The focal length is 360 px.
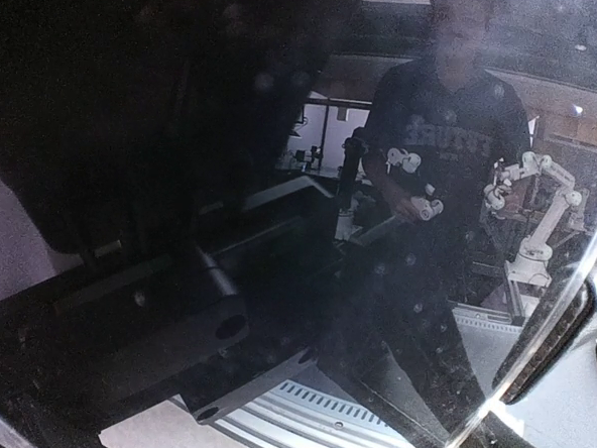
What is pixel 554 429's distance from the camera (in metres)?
0.355

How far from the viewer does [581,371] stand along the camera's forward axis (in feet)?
1.461

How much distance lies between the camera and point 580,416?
38.3cm

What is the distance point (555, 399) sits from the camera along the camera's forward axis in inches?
15.47

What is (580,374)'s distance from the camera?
44.0cm

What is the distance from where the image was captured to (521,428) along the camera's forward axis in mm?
345

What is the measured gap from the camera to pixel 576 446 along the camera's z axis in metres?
0.342
